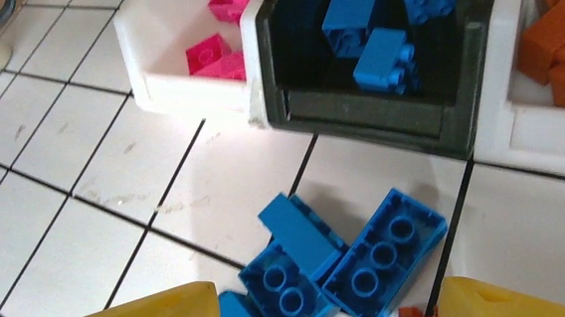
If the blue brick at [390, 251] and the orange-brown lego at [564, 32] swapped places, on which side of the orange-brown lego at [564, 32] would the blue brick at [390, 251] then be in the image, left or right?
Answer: right
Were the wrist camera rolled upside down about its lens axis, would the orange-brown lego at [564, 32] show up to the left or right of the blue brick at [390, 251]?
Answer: left
